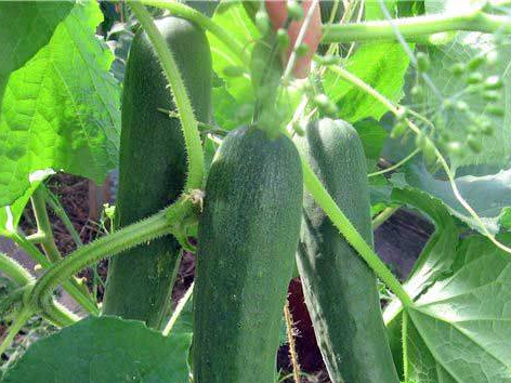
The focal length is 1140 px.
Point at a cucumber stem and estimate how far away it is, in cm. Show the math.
Location: (112, 247)
Endpoints: (29, 294), (192, 203)
Size in the image = √((192 - 29)² + (294 - 203)²) = 187 px
Actual size ≈ 10.0 cm
Distance from the camera = focal length × actual size / size in the image = 1140 × 10.0 / 187 = 61.0 cm
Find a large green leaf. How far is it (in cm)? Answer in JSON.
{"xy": [492, 350], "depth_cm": 75.7}
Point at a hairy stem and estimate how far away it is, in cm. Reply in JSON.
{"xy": [451, 25], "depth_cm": 56.7}
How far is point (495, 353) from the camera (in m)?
0.76
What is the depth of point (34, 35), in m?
0.59
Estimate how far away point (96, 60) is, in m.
0.72
